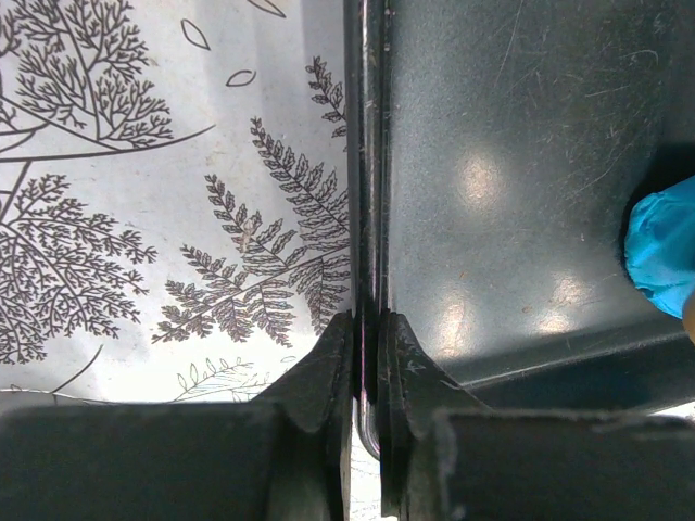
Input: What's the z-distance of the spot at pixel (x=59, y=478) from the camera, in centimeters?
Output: 3.1 cm
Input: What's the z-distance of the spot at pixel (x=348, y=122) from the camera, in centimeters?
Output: 11.8 cm
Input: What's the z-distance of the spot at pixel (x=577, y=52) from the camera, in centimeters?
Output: 12.1 cm
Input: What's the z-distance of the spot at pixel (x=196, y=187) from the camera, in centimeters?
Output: 11.8 cm
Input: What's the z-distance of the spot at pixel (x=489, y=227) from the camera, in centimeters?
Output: 14.7 cm
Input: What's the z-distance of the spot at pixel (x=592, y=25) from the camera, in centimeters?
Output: 11.8 cm
